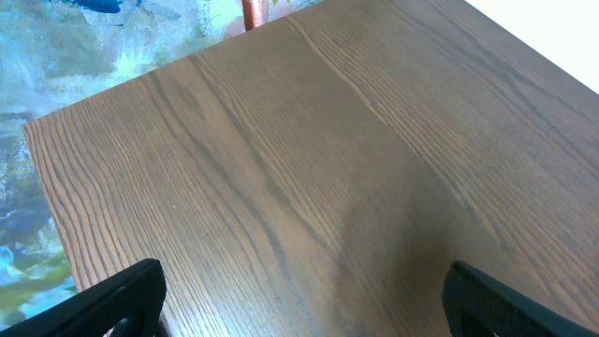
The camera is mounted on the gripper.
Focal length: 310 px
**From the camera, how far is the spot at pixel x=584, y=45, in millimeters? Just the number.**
499

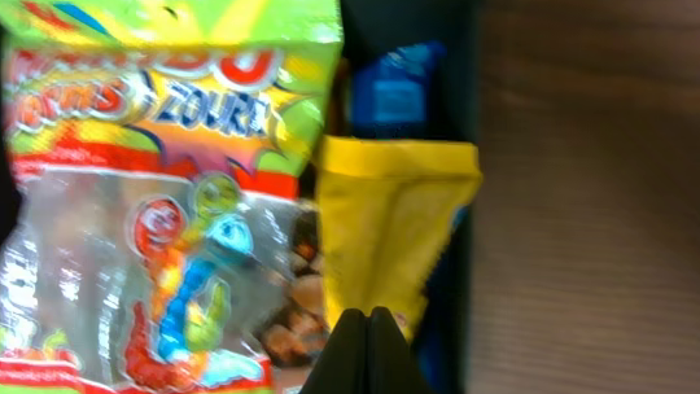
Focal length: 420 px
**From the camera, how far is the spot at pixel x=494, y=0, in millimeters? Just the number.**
220

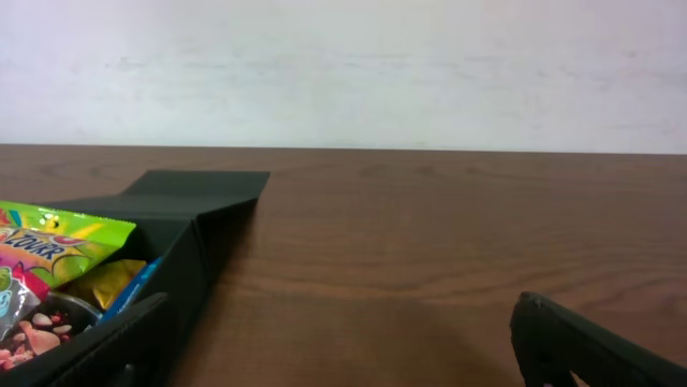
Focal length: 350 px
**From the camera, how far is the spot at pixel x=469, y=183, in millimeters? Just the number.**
504

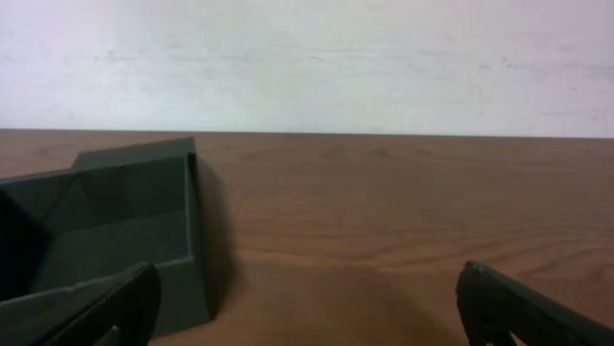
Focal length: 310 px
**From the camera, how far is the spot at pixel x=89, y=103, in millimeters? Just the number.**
636

